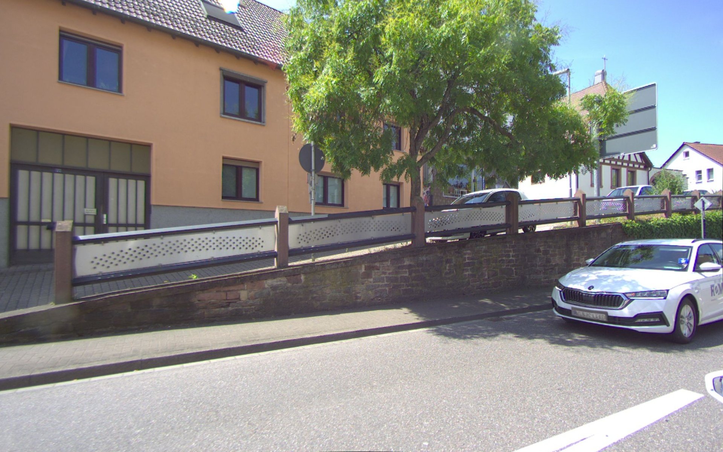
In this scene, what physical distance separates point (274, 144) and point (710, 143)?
50.8 meters

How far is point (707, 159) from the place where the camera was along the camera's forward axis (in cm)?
3831

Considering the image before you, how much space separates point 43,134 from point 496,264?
11667 millimetres

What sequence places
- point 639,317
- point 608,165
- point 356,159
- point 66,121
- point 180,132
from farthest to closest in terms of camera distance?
point 608,165 > point 180,132 > point 66,121 > point 356,159 > point 639,317

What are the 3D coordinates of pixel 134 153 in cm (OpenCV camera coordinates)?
(-642, -203, 1036)

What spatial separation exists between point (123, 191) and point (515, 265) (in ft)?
35.0

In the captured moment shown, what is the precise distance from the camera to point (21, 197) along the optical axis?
29.1 ft

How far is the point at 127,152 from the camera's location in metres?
10.2

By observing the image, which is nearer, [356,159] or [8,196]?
[356,159]

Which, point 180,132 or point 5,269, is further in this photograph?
point 180,132

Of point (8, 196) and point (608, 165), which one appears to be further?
point (608, 165)

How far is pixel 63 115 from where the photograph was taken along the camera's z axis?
921 cm

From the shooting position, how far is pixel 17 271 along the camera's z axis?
8438mm

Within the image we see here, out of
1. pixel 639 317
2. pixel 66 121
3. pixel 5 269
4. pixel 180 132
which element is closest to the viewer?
pixel 639 317

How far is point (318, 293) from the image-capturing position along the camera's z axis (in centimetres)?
688

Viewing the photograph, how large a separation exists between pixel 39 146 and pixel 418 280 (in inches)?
381

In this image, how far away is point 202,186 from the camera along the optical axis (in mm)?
11227

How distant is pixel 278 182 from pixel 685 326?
11.0m

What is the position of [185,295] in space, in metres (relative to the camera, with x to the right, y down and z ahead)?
(-2.79, 1.00, 5.79)

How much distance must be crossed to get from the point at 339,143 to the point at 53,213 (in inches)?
300

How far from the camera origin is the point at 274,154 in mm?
12747

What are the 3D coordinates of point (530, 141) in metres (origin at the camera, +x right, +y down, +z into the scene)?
(3.59, -1.82, 8.02)

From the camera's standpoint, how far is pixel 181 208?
10.9 meters
